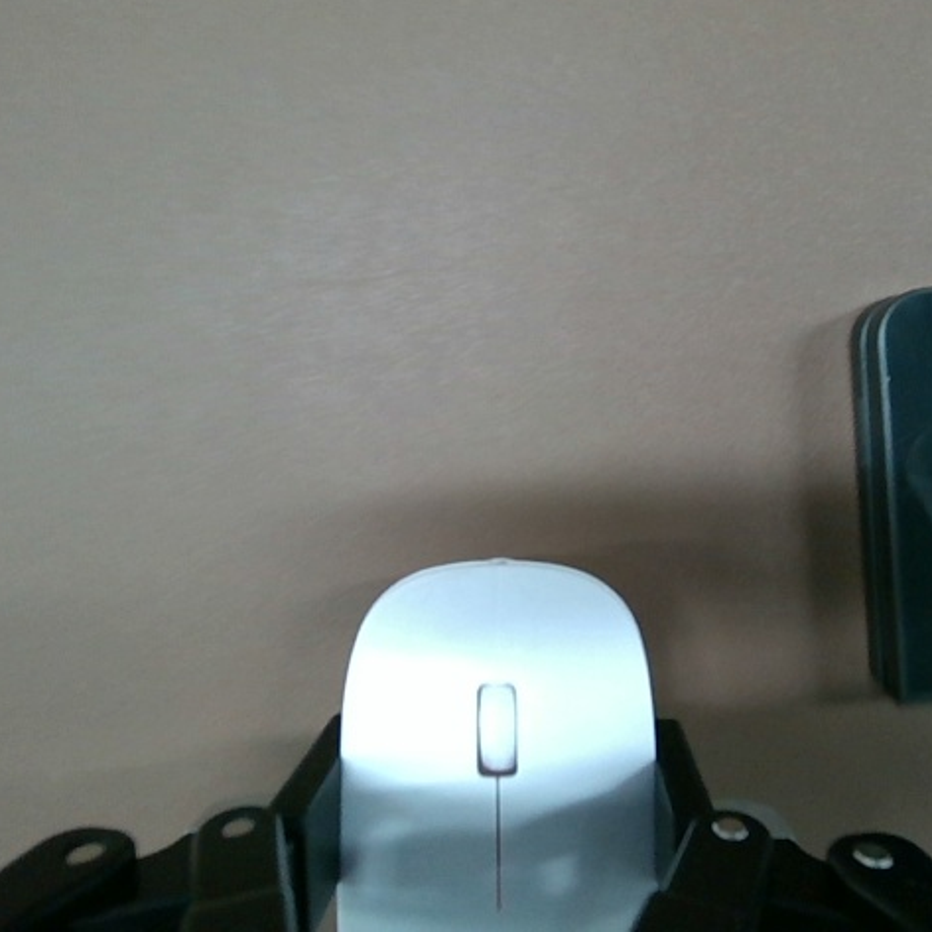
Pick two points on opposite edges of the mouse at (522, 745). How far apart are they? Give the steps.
Actual size ≈ 5.6 cm
Opposite edges: (341, 745), (655, 745)
Size in the image = 655 - 341 = 314 px
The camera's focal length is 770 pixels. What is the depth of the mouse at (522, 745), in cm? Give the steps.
Depth = focal length × actual size / size in the image = 770 × 5.6 / 314 = 13.7 cm
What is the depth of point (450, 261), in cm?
16.5
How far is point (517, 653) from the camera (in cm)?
14.0
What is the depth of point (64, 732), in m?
0.171
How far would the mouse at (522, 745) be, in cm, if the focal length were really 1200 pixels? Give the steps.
Depth = focal length × actual size / size in the image = 1200 × 5.6 / 314 = 21.4 cm
